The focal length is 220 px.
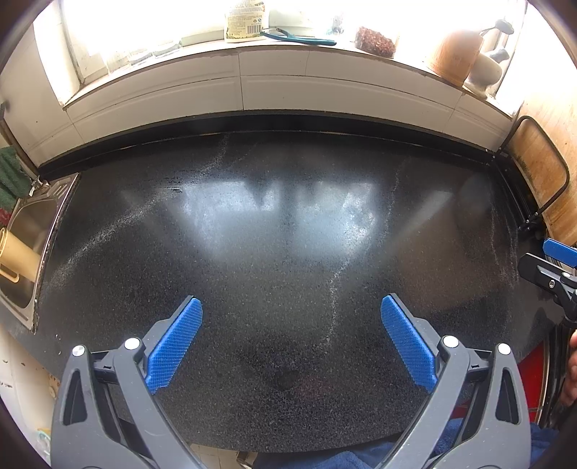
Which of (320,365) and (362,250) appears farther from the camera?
(362,250)

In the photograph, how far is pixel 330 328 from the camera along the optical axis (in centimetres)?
23.9

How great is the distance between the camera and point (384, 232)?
30.2 centimetres

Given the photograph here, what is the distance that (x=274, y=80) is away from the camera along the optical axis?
31.7cm

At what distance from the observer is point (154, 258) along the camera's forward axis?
268mm

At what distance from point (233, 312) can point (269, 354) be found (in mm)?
65

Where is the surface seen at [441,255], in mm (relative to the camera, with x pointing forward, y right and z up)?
(288, 240, -33)

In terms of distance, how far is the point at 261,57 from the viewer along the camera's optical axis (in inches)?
10.87

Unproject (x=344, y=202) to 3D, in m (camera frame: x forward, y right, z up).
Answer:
(0.324, 0.083, 0.048)

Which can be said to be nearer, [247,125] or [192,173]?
[192,173]

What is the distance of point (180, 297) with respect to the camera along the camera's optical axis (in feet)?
0.809

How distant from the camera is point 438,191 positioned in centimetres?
35.0

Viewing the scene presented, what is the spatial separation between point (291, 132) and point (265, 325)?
34.4 centimetres

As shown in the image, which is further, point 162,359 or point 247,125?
point 247,125

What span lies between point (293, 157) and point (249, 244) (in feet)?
0.574

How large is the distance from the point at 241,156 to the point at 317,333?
302 millimetres

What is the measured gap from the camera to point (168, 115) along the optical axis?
1.156 feet

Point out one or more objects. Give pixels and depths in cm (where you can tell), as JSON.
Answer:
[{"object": "steel sink", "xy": [25, 231]}, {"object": "tan cup", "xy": [16, 254]}, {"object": "black speckled countertop", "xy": [281, 231], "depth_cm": 29.7}]
